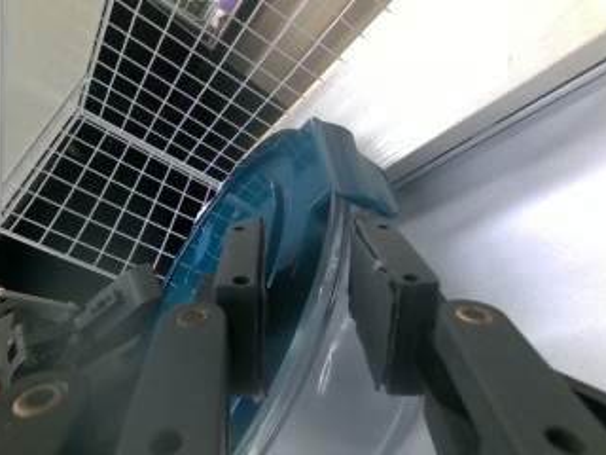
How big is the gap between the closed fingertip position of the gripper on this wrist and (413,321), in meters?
0.045

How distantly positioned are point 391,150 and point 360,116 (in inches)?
2.19

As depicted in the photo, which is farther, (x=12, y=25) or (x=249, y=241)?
(x=12, y=25)

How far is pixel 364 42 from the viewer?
29.4cm

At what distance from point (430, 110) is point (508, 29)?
40mm

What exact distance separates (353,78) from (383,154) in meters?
0.103

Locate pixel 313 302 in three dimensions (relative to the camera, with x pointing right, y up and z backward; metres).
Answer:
(0.002, -0.017, -0.092)

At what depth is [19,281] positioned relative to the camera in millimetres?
1127

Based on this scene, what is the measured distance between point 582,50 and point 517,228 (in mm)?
58

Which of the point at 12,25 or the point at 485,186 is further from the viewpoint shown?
the point at 12,25

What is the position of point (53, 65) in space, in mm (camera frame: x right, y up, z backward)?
(-177, 115, -277)

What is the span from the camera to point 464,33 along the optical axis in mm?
191

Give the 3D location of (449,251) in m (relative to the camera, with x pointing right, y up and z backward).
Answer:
(0.053, -0.009, -0.154)

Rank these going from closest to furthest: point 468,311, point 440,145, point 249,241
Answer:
1. point 468,311
2. point 249,241
3. point 440,145

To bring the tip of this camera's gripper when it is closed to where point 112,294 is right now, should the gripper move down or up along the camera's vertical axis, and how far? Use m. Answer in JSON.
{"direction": "down", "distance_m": 0.027}

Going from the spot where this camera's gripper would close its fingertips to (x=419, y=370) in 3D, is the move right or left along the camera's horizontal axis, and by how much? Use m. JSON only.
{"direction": "right", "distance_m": 0.020}

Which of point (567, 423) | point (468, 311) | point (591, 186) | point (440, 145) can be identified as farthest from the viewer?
point (440, 145)

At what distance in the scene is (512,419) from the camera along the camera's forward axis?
4.6 cm

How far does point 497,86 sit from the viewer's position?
15.6 cm

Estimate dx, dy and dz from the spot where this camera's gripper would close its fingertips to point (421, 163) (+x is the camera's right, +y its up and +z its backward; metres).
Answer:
(0.051, 0.034, -0.070)

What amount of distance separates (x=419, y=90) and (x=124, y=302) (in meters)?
0.177

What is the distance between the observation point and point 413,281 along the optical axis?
0.237 ft

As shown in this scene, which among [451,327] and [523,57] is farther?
[523,57]

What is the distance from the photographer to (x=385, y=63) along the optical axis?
24.8 cm

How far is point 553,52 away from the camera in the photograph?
14.0 cm

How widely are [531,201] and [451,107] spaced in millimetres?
56

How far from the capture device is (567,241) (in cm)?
12.0
